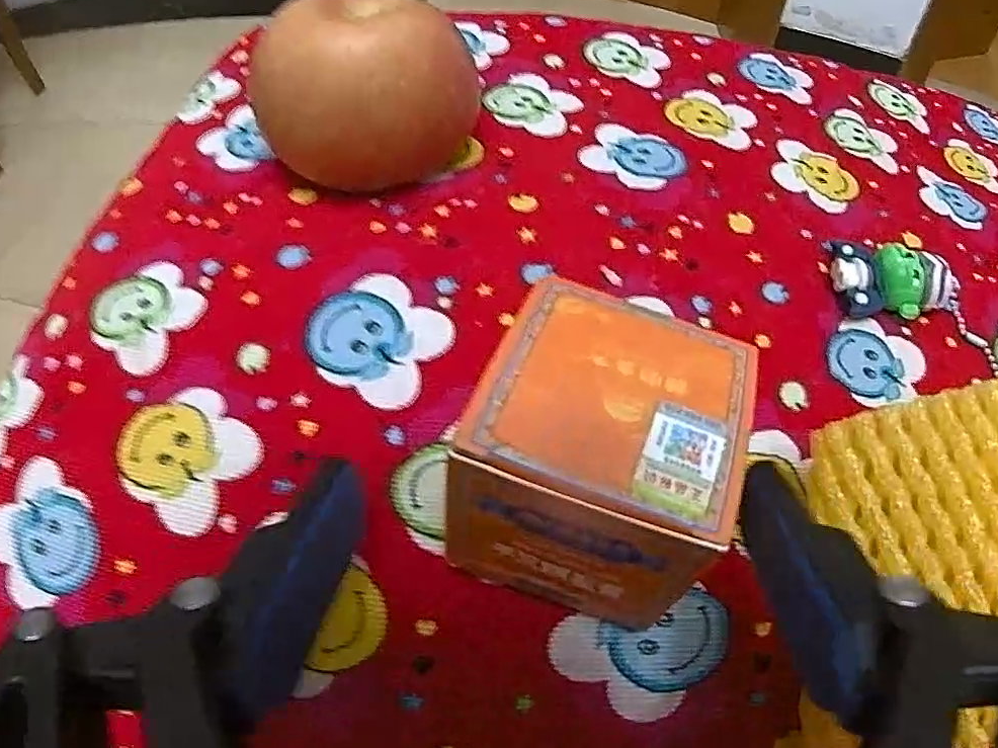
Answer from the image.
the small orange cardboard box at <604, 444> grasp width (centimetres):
4
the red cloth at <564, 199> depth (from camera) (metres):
0.20
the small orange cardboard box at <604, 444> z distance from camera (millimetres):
90
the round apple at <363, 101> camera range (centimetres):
17
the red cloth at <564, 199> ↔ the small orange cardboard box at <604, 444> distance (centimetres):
12
